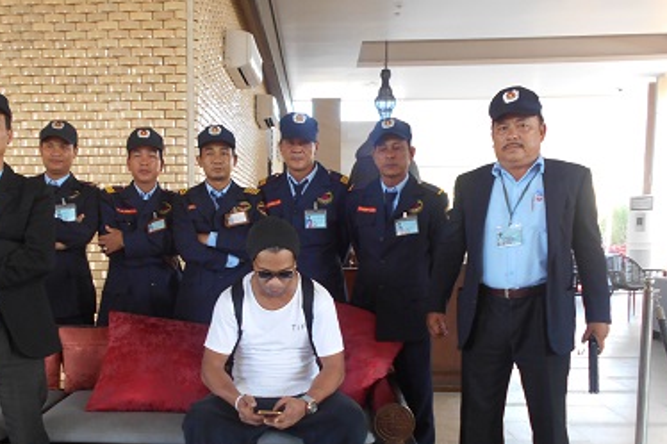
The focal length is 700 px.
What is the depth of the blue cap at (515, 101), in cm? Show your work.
Opposite edges: (488, 106), (540, 100)
Physical size ≈ 19.7 cm
Size in pixels = √((540 - 488)² + (106 - 100)²) = 52 px
Distance = focal length · physical size / size in pixels = 700 · 19.7 / 52 = 265.2 cm
